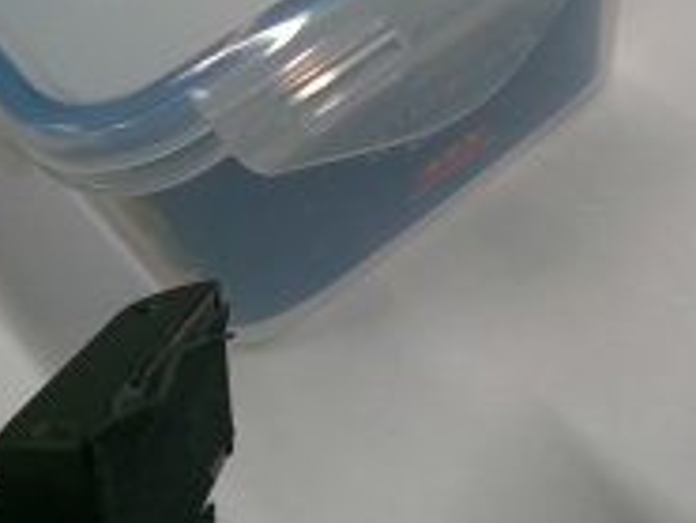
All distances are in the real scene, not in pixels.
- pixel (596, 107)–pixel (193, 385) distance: 13.1cm
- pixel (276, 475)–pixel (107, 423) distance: 8.5cm
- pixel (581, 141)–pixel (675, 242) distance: 3.4cm
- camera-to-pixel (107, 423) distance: 7.2cm
